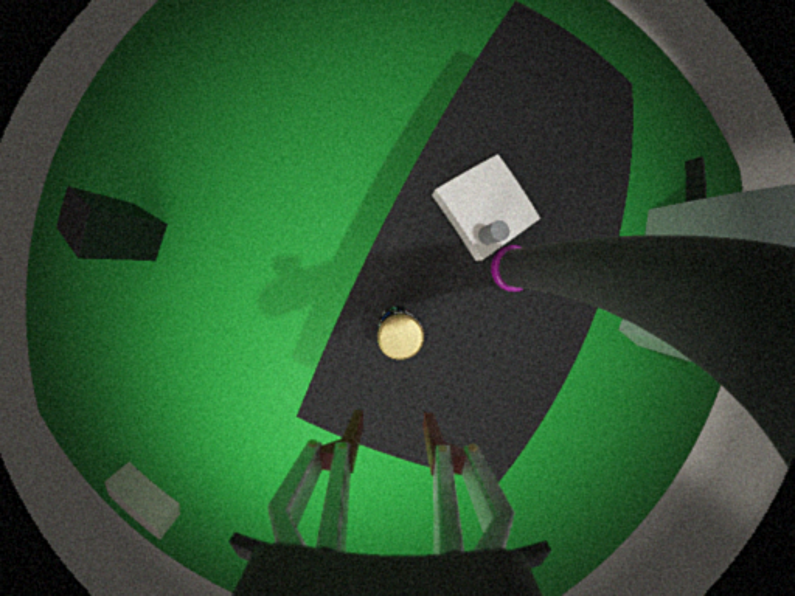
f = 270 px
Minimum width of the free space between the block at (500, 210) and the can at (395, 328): 6.3 in
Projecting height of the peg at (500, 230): 2.3 in
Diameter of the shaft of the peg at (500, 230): 1.3 in
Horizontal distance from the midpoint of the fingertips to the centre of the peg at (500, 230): 9.6 in
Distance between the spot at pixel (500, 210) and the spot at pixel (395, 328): 11.6 in
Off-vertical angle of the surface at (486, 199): 90 degrees
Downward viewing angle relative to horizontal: 85 degrees
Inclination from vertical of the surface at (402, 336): 90 degrees
